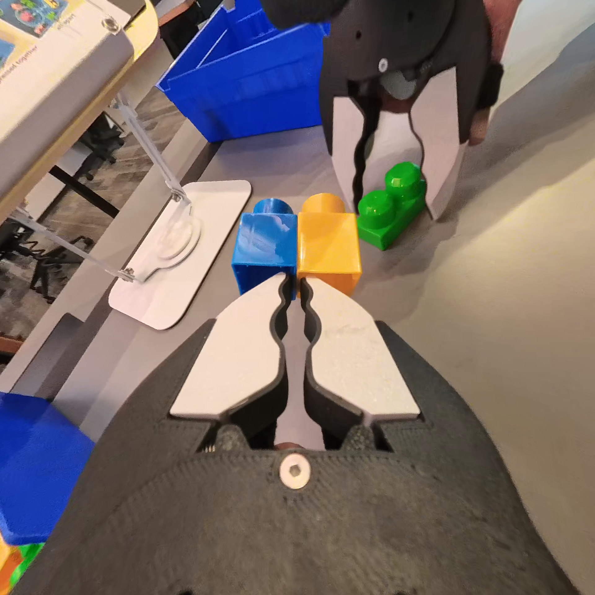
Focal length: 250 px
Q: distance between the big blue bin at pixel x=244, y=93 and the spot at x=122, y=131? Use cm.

452.3

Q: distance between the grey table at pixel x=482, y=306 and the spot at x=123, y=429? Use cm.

20.0

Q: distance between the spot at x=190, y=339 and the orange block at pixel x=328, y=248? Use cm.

7.6

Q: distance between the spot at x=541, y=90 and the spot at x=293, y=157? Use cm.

24.6

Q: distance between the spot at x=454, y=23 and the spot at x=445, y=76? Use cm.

2.1

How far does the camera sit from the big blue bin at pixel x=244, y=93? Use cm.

32.8

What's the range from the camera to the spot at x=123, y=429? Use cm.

6.0

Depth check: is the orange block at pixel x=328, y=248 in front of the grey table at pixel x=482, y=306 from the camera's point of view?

Yes

